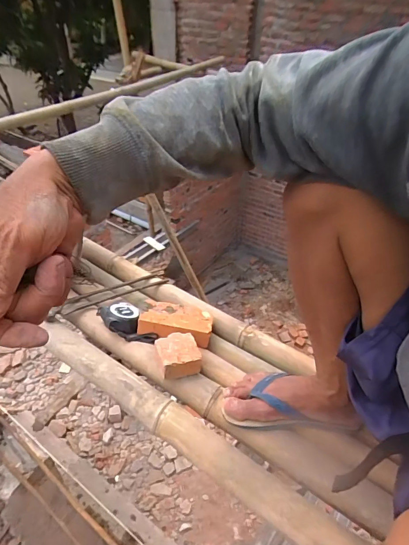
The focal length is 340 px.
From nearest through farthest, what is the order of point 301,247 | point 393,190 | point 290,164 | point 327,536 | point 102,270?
point 393,190 < point 290,164 < point 301,247 < point 327,536 < point 102,270

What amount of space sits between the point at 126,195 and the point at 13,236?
0.398 feet

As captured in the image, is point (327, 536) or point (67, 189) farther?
point (327, 536)

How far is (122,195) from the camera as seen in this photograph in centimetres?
31.1

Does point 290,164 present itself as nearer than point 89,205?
No

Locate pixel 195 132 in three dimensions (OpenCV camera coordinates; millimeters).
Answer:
(-8, -128, 312)

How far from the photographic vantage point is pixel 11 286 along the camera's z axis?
0.219m

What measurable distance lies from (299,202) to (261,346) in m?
0.467

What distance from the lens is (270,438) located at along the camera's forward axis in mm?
601

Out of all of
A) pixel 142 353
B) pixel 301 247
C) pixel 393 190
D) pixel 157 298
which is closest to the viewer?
pixel 393 190

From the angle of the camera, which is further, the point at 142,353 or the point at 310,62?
the point at 142,353

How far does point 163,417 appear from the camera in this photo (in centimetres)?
61.7

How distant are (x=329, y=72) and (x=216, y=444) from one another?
55.5 cm

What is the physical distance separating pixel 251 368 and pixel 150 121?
0.562 meters

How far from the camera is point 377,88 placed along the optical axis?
248 mm

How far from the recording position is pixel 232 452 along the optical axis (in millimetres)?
580

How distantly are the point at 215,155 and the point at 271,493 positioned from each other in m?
0.506

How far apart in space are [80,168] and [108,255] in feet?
2.457

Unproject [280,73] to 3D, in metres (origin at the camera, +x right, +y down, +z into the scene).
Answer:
(0.070, -0.182, 0.316)

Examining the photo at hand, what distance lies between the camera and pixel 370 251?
0.347 meters

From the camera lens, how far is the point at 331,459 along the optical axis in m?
0.561

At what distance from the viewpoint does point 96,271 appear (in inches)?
37.75

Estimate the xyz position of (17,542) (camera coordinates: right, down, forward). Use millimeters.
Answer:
(-402, 578, 736)
